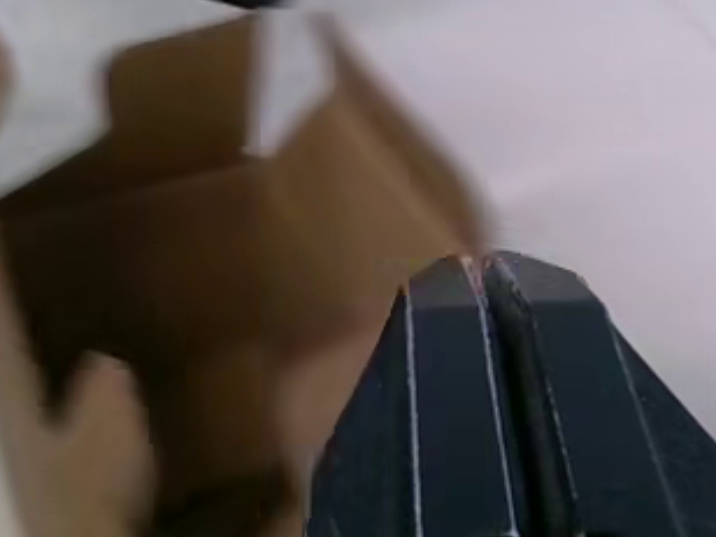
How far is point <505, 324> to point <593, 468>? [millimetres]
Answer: roughly 17 mm
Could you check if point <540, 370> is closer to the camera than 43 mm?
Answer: no
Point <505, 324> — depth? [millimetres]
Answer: roughly 77 mm
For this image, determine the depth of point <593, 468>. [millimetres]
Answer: roughly 63 mm
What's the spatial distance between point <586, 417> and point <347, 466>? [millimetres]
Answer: roughly 18 mm
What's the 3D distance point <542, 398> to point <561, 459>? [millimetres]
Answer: roughly 6 mm
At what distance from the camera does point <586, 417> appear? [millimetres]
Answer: roughly 66 mm
